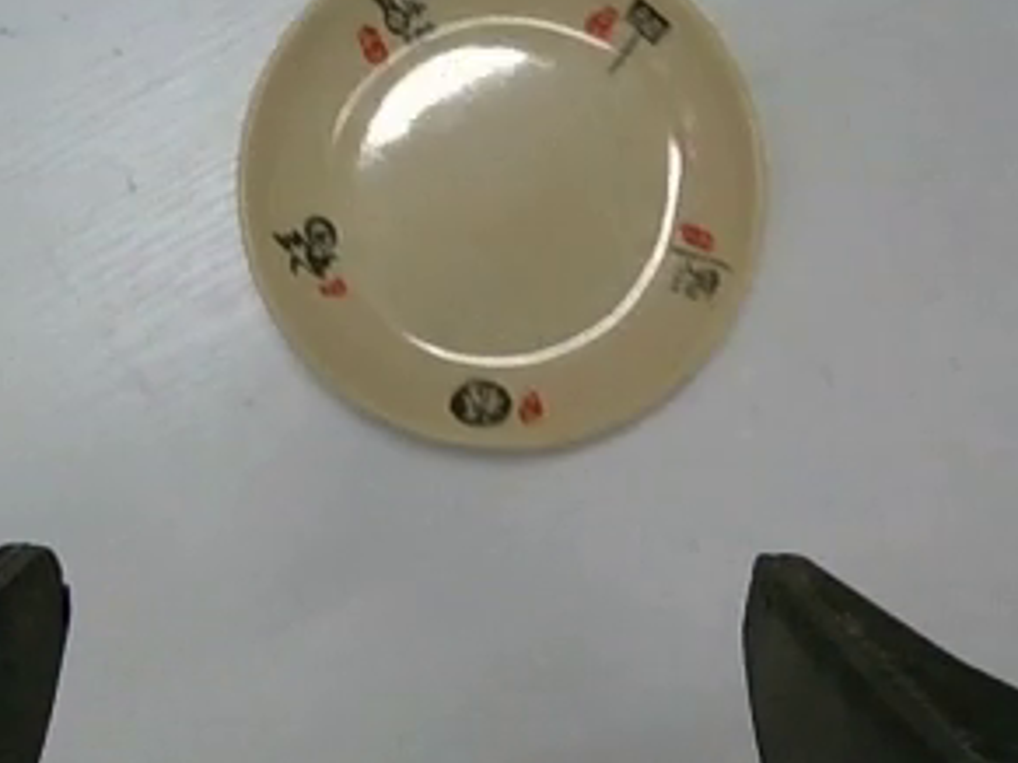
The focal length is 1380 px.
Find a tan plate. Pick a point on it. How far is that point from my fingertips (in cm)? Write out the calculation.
Where the fingertips would meet: pixel (396, 581), depth ≈ 14.9 cm
Tan plate: pixel (498, 159), depth ≈ 40.8 cm
Forward = object depth − fingertip depth = 40.8 − 14.9 = 25.9 cm
Right of the fingertips ≈ 2.1 cm
Down from the fingertips ≈ -9.6 cm
Total distance = √(forward² + right² + down²) = √(25.9² + 2.1² + (-9.6)²) = 27.7 cm
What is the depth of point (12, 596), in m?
0.137
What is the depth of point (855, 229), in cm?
41.1
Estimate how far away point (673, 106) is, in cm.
40.6
